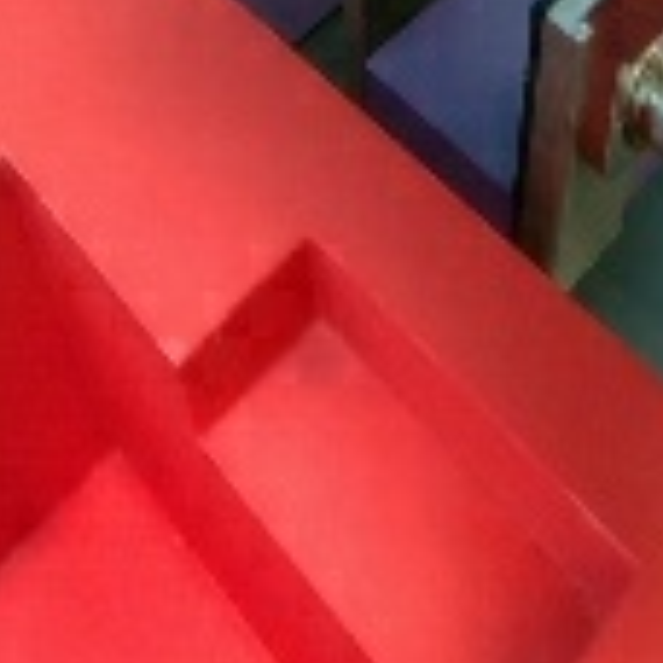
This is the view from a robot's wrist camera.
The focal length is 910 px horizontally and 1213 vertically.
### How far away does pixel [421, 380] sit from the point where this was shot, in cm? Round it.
Looks like 9 cm.

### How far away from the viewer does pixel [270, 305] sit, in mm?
I'd say 94 mm.

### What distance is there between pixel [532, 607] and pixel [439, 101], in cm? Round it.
Around 7 cm, point to point.

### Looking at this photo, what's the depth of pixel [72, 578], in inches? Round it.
I'd say 5 in.

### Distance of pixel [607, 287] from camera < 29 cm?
Yes

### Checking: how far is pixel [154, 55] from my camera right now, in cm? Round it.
I'd estimate 11 cm.

